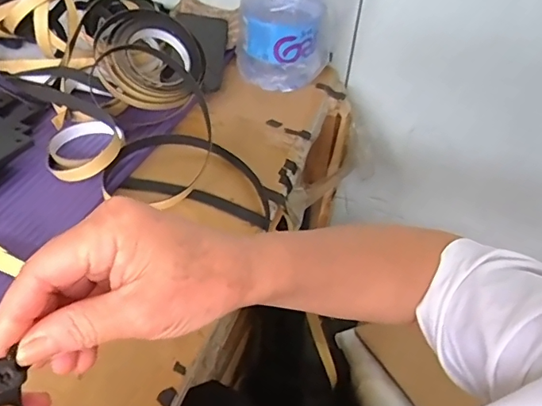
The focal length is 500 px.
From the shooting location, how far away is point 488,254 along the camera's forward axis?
331 millimetres

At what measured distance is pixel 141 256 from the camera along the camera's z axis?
21.5 cm

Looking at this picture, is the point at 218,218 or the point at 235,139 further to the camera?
the point at 235,139

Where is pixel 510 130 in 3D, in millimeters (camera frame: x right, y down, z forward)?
(509, -154, 1044)

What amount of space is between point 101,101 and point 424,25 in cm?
53.5

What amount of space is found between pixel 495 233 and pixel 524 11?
0.403 m

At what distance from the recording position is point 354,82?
1.052 metres

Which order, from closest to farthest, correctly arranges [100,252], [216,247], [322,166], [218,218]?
[100,252] → [216,247] → [218,218] → [322,166]

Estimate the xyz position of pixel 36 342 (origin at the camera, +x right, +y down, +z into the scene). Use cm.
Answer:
(-10.1, 6.0, 21.7)

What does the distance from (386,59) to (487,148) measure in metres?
0.366

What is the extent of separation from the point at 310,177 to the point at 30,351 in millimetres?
635

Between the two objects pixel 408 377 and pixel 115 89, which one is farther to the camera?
pixel 408 377

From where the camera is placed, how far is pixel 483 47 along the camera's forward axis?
0.842 meters

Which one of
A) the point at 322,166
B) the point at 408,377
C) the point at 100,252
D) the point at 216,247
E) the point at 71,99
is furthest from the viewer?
the point at 322,166

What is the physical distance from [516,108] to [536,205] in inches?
8.84

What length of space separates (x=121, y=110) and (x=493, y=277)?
1.576 feet

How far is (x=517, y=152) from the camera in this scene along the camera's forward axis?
1119 millimetres

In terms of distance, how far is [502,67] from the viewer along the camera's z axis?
887 mm

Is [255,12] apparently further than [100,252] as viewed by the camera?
Yes

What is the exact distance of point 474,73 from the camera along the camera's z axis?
36.36 inches

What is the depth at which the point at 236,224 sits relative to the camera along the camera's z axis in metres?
0.521

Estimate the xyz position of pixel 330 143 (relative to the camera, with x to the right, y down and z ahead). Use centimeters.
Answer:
(9.3, -9.2, 77.3)

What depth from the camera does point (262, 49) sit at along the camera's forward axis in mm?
656
